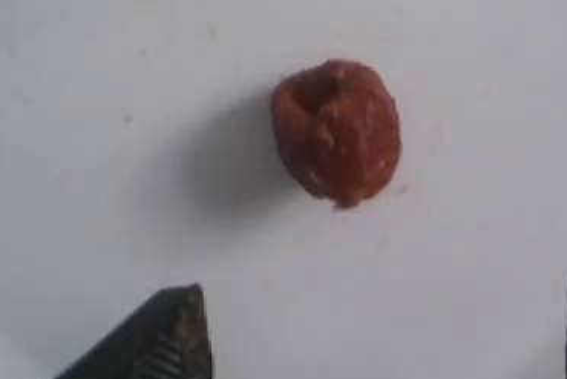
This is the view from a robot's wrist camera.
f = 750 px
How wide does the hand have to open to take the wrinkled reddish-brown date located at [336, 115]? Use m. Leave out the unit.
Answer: 0.024
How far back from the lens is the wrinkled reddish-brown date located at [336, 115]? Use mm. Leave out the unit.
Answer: 142
